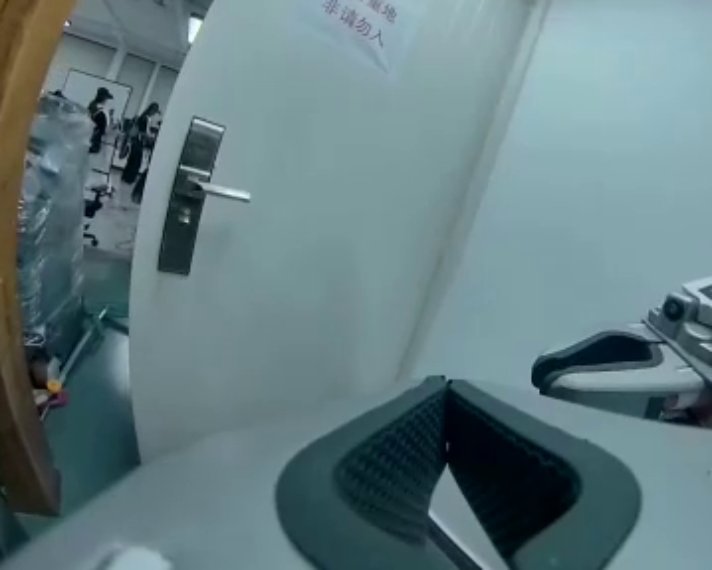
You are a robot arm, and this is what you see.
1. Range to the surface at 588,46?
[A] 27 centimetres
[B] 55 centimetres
[B]
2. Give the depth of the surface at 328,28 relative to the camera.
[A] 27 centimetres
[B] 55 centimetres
[B]
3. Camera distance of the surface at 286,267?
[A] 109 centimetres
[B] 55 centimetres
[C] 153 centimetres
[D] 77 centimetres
[D]
